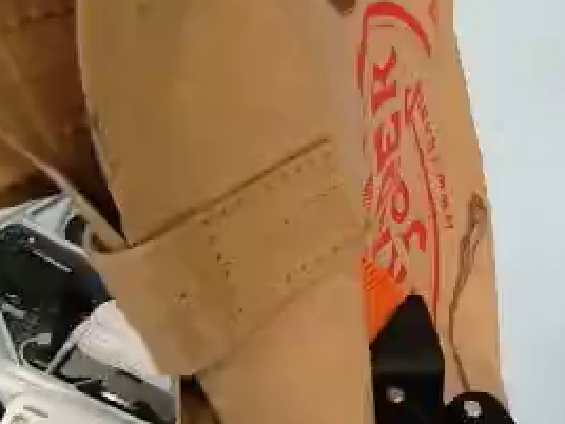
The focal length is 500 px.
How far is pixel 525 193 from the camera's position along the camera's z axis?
3.347 feet

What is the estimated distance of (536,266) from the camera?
107.2cm

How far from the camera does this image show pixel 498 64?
3.087ft

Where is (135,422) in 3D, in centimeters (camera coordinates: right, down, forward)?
(-15.3, 22.5, 57.8)

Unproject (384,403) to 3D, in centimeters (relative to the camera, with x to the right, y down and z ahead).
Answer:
(2.6, 4.8, 12.5)

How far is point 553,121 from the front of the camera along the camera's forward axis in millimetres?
966

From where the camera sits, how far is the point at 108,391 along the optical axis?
2.272ft

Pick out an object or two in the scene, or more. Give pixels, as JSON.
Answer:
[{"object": "bag", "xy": [226, 68]}]

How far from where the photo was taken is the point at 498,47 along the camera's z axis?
3.052 feet

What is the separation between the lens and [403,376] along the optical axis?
0.449 ft

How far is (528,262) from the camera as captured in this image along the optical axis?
3.513ft
